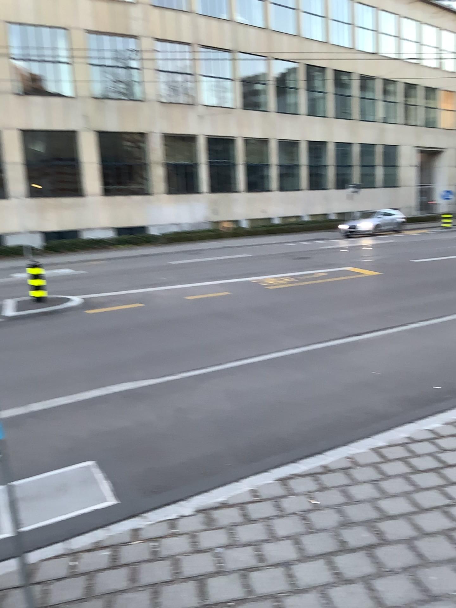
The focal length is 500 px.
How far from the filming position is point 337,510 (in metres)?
2.70

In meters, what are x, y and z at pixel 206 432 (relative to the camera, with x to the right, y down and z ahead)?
(-0.16, 1.04, 3.89)

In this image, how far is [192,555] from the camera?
243 centimetres

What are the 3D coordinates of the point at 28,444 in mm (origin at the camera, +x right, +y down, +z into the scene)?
(-1536, 1136, 3902)

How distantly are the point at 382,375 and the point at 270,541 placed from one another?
8.86 feet

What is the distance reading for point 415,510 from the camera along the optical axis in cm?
262

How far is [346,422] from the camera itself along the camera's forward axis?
385cm

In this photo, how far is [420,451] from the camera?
3266mm

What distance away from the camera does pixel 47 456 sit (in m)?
3.68

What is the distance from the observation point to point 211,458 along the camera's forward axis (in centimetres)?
344

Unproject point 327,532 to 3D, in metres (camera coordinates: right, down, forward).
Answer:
(0.50, 1.18, 2.53)

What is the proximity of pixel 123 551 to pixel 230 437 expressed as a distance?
1.38 metres

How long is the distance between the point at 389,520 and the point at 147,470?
61.8 inches

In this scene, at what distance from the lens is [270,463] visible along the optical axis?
3.30 metres

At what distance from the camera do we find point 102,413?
4477mm
